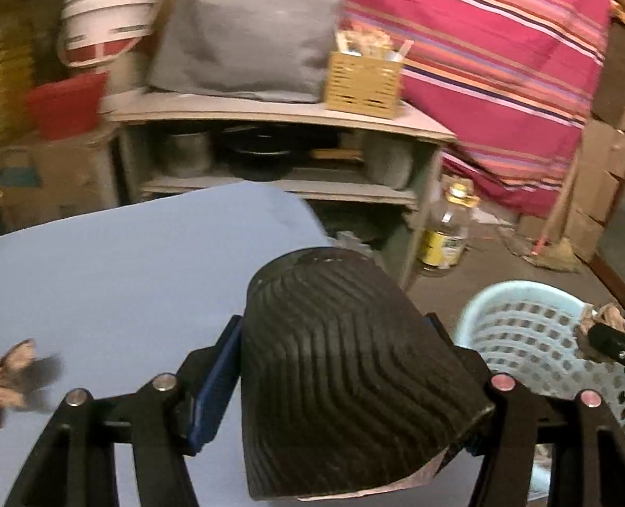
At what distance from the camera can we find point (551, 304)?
1.024ft

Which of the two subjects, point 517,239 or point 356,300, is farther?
point 517,239

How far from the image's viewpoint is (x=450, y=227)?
1029 mm

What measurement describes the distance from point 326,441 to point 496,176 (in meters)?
1.37

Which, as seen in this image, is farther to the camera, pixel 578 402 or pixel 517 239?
pixel 517 239

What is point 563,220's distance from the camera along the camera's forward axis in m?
1.24

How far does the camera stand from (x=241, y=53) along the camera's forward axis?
0.62 meters

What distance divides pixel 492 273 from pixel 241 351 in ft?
4.27

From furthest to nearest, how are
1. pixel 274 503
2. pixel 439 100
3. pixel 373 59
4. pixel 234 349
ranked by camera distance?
pixel 439 100 → pixel 373 59 → pixel 274 503 → pixel 234 349

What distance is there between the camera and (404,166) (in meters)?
0.77

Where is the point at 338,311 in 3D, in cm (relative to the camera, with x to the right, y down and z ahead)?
(0.7, 1.6, 9.0)

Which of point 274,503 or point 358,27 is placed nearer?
point 274,503

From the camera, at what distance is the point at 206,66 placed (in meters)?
0.68

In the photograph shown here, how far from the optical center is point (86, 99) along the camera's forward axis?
534 mm

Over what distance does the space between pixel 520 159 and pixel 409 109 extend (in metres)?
0.67

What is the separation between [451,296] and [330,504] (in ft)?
3.29

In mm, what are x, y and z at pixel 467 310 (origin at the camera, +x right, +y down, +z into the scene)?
(143, 55, 274)

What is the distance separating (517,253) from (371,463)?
1.55 meters

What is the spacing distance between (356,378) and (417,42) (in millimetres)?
1051

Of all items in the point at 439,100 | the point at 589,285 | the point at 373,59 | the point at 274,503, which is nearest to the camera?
the point at 274,503

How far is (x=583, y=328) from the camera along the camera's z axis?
0.571 ft

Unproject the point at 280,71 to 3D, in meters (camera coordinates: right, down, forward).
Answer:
(-0.077, -0.402, 0.640)

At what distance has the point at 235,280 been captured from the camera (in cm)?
31.1
